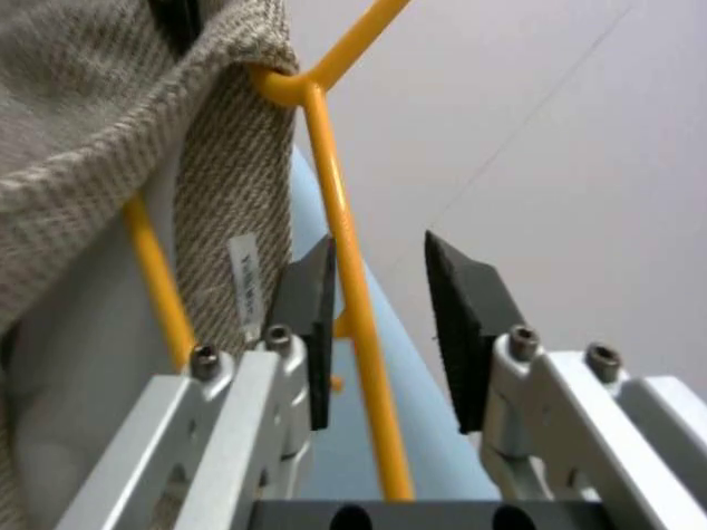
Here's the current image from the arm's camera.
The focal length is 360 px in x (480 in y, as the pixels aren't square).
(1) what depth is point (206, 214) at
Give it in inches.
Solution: 6.0 inches
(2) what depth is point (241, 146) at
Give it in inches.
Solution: 5.8 inches
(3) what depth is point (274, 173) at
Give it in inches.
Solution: 6.1 inches
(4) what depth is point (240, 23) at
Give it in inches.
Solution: 5.2 inches
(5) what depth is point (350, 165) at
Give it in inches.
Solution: 28.3 inches
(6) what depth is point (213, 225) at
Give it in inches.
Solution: 6.0 inches
